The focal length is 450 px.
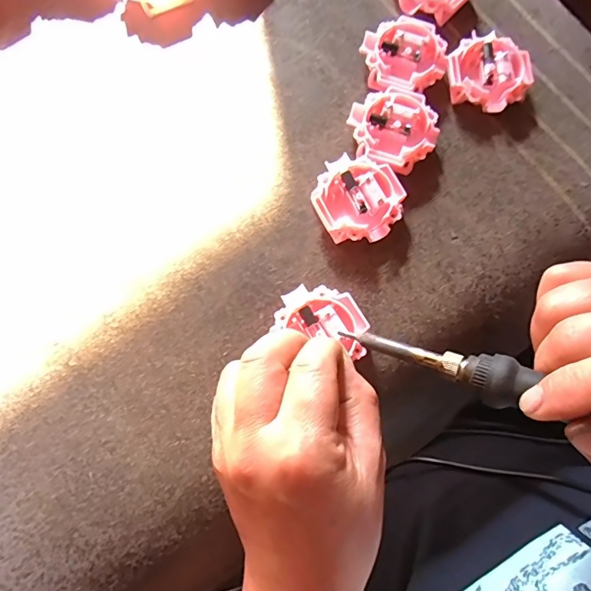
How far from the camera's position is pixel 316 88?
0.300 metres

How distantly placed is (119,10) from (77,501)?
1.031 feet

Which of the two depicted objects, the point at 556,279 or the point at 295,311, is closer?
the point at 556,279

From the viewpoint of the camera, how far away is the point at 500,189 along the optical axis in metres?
0.282

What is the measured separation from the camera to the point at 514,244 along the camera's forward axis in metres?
0.275

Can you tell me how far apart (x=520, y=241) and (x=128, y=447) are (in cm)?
26.1

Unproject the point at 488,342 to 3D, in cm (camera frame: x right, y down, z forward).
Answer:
(11.9, 2.9, 27.2)

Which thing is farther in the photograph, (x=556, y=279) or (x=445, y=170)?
(x=445, y=170)

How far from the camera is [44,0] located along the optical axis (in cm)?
31.7

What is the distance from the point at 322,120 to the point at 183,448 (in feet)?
0.724

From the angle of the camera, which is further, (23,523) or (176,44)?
(176,44)

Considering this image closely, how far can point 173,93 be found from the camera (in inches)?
12.24

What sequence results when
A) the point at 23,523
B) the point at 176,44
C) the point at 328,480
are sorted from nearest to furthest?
the point at 328,480, the point at 23,523, the point at 176,44

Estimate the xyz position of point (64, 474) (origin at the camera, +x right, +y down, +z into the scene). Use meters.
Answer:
(-0.126, 0.098, 0.245)

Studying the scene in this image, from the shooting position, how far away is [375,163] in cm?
27.4

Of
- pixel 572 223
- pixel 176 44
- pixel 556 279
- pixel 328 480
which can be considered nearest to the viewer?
pixel 328 480

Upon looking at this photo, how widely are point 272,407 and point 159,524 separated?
10.7 centimetres

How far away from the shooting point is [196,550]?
0.811 feet

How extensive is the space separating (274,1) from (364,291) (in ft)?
0.711

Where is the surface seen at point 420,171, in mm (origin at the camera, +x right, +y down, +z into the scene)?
(80, -78, 284)

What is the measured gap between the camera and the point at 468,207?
0.280 m

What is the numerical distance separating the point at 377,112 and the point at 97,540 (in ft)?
0.971

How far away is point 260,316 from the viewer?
266mm
